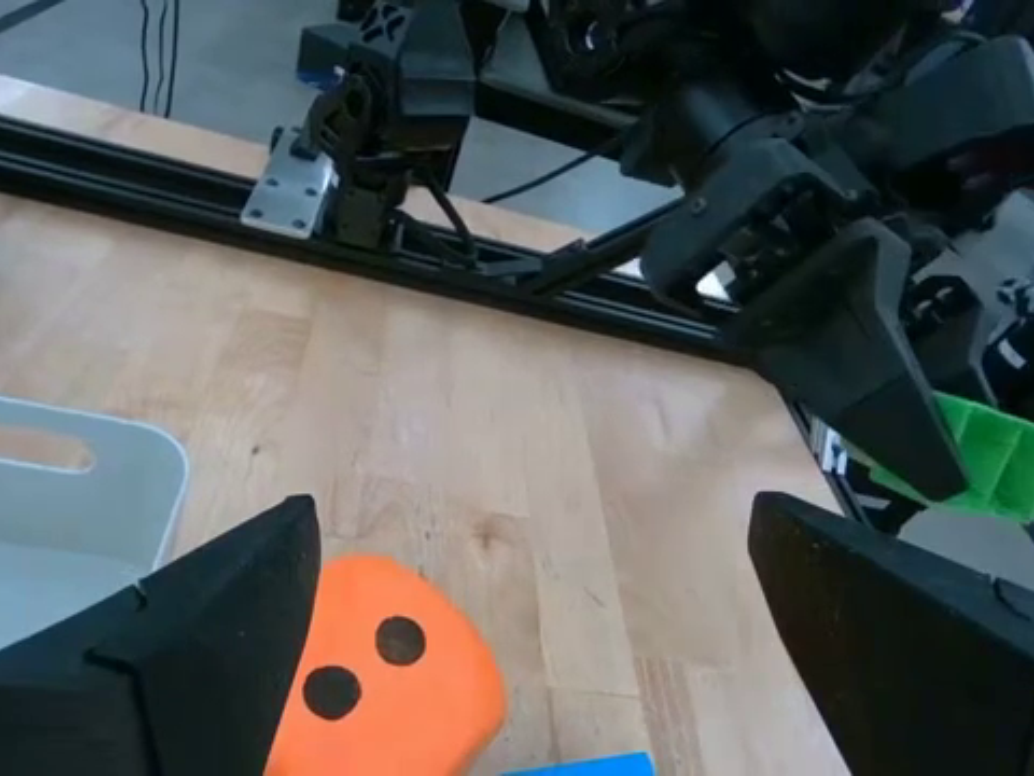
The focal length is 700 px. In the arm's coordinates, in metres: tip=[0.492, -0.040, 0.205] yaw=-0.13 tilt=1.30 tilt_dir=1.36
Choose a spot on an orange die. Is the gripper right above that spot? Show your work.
Orange die: pixel (380, 677)
Where the gripper would land: below the picture
Gap right in the picture ≈ -0.003 m
Gap up in the picture ≈ 0.044 m
Picture right, in the arm's axes = (cos(yaw), sin(yaw)) = (cos(-0.13), sin(-0.13)) = (0.992, -0.130)
Picture up, in the arm's axes = (-sin(yaw), cos(yaw)) = (0.130, 0.992)
Move = gap right × picture right + gap up × picture up = -0.003 × (0.992, -0.130) + 0.044 × (0.130, 0.992) = (0.003, 0.044) m
Goal = tip + move = (0.492, -0.040) + (0.003, 0.044) = (0.495, 0.004) m
Length of the move = √(0.003² + 0.044²) = 0.044 m
Lined up (within 0.02 m)? 0.044 ≥ 0.02, so no
